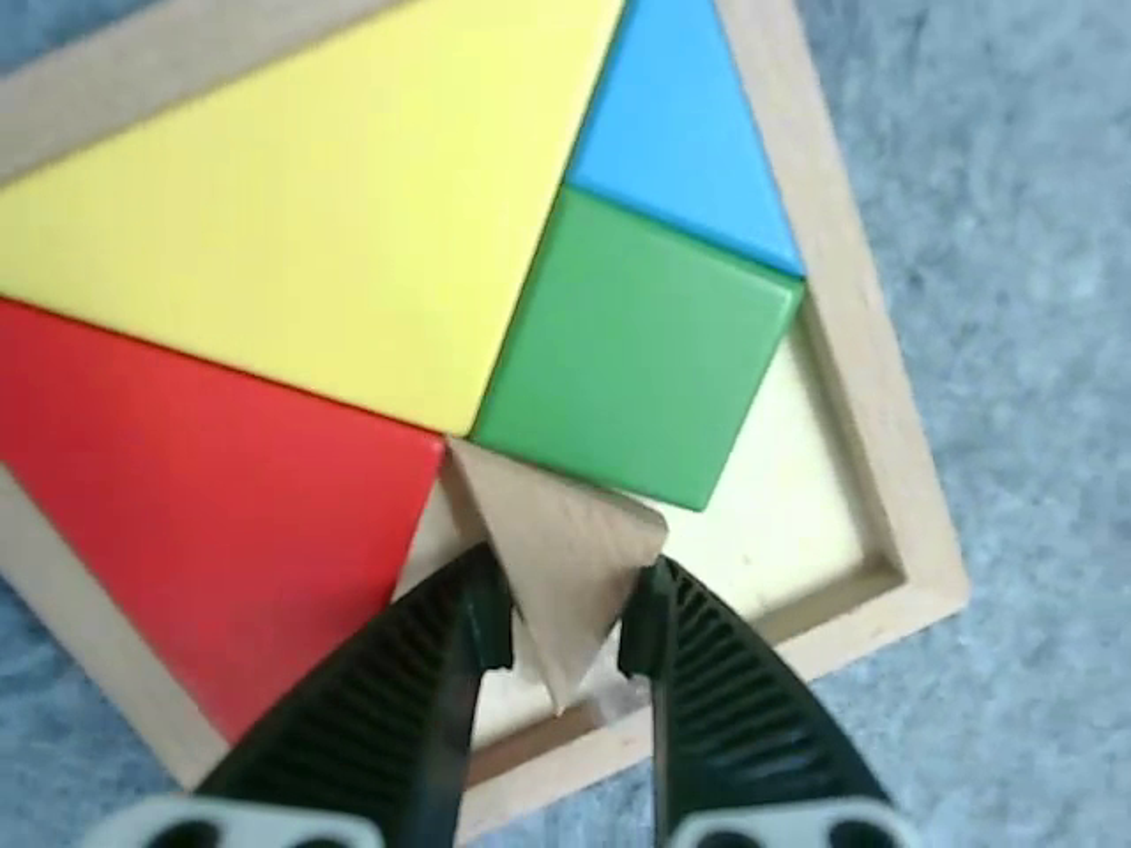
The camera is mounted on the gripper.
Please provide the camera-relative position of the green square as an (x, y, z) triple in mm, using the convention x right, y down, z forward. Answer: [8, -12, 107]
